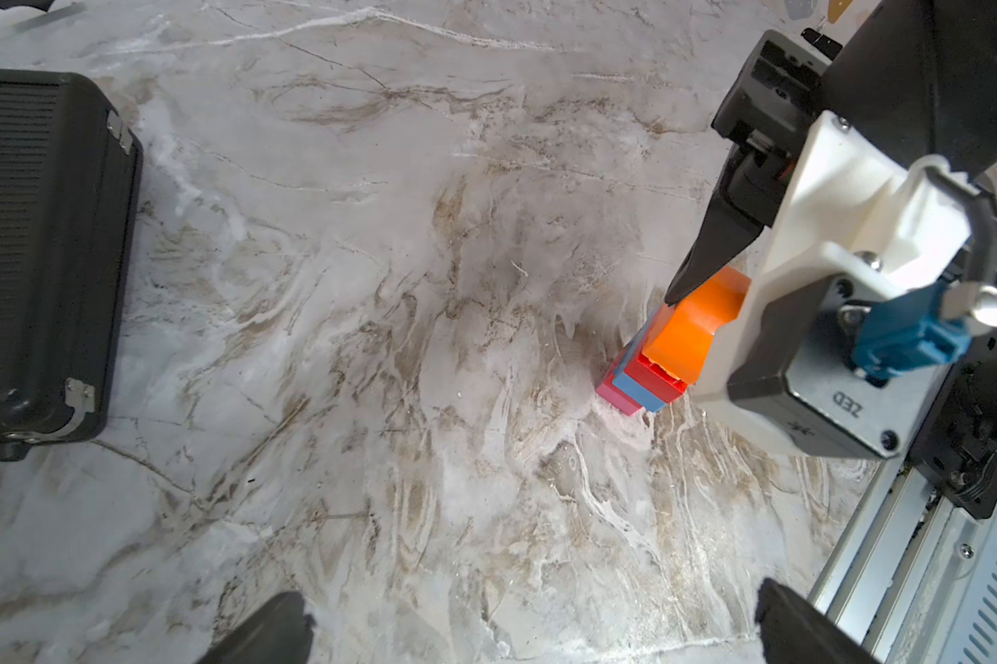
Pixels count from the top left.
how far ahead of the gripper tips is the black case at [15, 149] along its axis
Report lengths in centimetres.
21.5 centimetres

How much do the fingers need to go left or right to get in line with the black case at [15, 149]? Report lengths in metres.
0.290 metres left

